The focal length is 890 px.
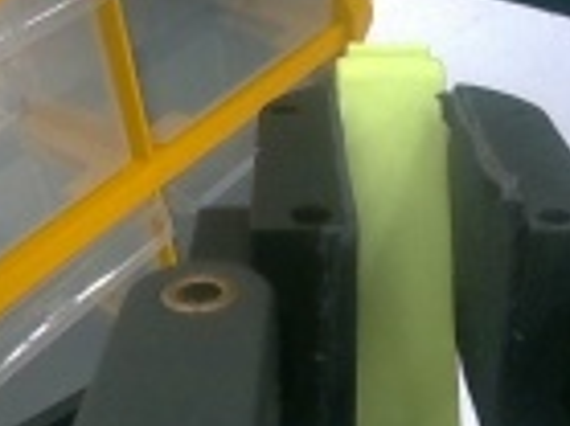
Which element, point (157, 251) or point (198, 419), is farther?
point (157, 251)

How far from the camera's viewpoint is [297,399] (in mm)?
88

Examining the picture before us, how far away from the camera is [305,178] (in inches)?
3.67

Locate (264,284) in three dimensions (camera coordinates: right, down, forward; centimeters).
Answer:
(-0.2, 0.7, 8.1)

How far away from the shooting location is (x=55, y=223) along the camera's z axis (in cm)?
30.6

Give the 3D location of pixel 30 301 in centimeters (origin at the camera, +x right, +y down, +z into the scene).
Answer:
(-8.4, 3.0, 30.0)

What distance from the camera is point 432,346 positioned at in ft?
0.34

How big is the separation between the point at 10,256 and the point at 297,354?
22.6cm

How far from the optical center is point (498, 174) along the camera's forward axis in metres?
0.09

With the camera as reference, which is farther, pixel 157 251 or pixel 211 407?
pixel 157 251

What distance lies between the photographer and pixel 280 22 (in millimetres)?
368

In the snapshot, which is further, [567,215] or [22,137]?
[22,137]

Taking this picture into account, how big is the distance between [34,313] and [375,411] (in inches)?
8.62

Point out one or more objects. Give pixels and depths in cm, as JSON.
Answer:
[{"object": "lime-green plastic clip", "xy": [399, 346], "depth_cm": 10.3}]

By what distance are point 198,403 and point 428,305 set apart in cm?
4.4

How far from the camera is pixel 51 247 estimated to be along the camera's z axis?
0.30 metres

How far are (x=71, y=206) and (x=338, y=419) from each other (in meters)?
0.24

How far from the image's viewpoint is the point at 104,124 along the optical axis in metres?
0.31
